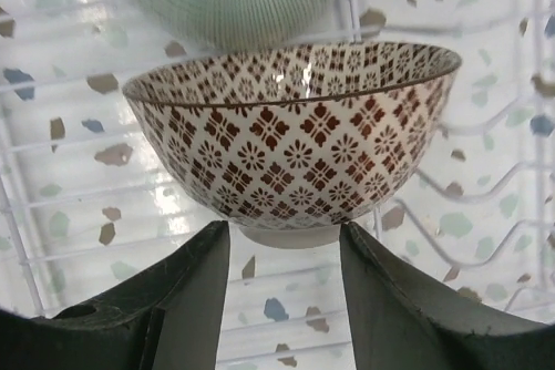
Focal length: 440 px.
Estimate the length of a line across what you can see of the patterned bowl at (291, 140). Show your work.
Actual size ≈ 8.6 cm
Edges: (163, 163), (434, 130)
Size in the image = sqrt((434 - 163)^2 + (163 - 130)^2) = 273 px
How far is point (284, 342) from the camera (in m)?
0.272
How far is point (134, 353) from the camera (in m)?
0.061
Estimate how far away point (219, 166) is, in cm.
12.0
